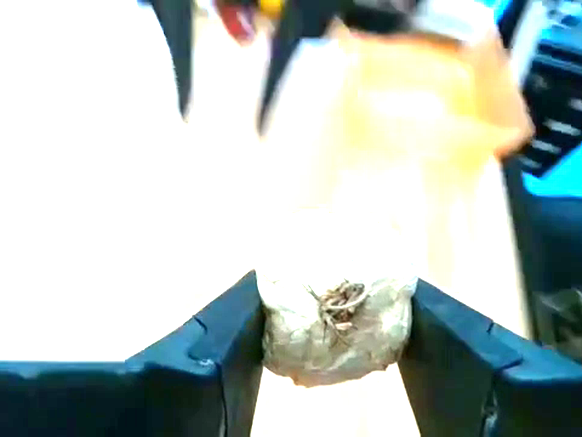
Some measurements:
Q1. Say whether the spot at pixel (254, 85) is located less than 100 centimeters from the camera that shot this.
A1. yes

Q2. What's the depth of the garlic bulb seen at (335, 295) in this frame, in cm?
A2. It's roughly 8.4 centimeters from the lens.

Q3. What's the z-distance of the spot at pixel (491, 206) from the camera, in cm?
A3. Depth: 43.0 centimeters.

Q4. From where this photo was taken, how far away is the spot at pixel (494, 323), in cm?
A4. 7.3 centimeters.

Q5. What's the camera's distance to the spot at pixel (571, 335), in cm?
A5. It's 30.7 centimeters away.

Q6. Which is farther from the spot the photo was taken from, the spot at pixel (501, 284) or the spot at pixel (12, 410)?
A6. The more distant is the spot at pixel (501, 284).

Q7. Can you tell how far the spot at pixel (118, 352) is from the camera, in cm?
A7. 26.6 centimeters or so.

